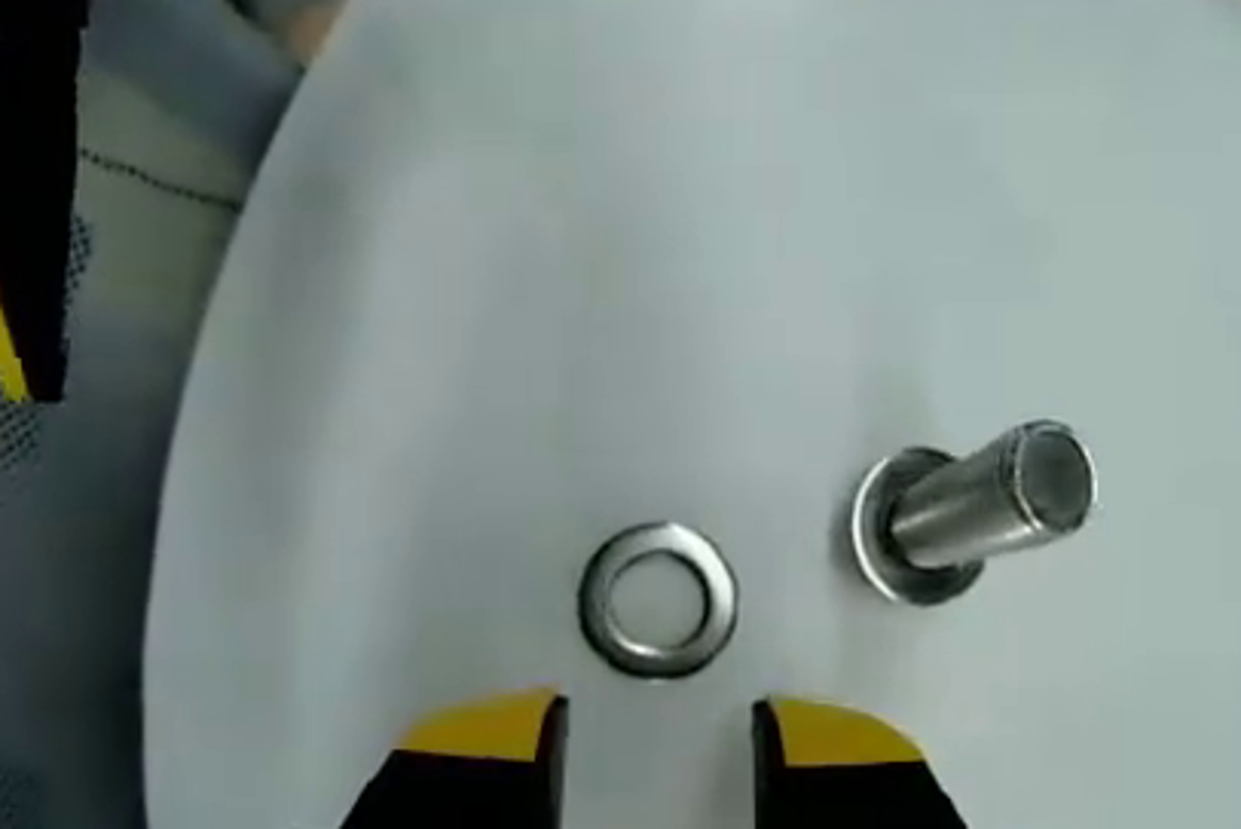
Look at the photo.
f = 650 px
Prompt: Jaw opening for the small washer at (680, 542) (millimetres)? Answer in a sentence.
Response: The small washer at (680, 542) is approximately 35 millimetres in width.

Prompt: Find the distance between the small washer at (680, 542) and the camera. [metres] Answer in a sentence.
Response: The estimated depth of the small washer at (680, 542) from the camera is 0.145 metres.

